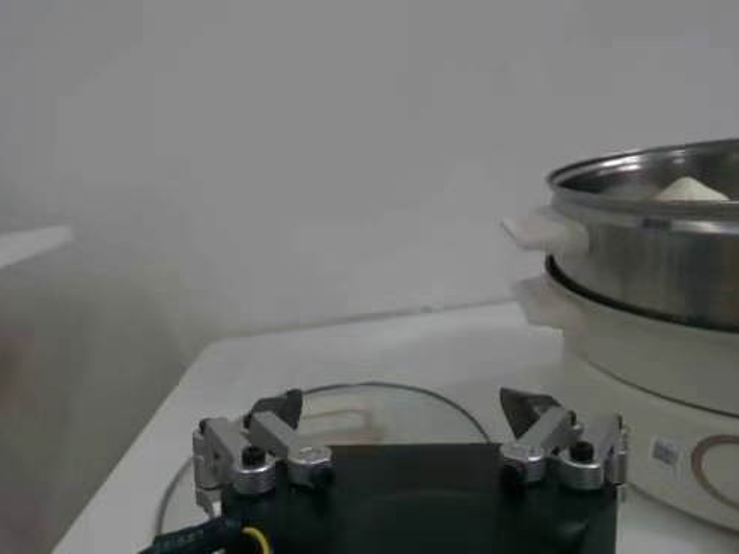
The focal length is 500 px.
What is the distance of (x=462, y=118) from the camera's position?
66.8 cm

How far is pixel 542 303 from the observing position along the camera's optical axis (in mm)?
374

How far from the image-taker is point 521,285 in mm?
419

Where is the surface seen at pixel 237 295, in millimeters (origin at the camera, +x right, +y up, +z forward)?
(-196, -28, 739)

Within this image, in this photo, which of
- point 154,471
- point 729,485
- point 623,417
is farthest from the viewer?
point 154,471

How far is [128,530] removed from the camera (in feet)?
1.354

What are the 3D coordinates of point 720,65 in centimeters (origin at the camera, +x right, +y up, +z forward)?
(46.2, 27.8, 64.9)

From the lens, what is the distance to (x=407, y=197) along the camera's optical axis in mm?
699

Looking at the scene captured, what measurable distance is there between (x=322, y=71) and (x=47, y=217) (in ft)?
1.438

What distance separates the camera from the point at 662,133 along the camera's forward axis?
0.674 m

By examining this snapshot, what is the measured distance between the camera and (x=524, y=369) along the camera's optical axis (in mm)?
553

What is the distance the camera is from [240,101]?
0.660 meters

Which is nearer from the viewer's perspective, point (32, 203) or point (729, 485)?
point (729, 485)

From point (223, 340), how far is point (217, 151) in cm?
27.7

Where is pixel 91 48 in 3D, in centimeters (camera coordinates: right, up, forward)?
(-35.8, 29.3, 64.0)

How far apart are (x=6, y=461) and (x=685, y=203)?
1.009 m

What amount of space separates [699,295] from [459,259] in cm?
45.3

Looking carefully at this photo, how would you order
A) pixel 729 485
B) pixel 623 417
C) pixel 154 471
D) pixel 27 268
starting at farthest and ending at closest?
pixel 27 268
pixel 154 471
pixel 623 417
pixel 729 485

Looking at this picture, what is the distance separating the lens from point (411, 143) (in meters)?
0.678

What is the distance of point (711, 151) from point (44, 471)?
3.411 ft

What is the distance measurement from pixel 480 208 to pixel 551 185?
0.319m

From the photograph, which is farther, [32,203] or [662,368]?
[32,203]

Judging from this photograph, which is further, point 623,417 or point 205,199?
point 205,199
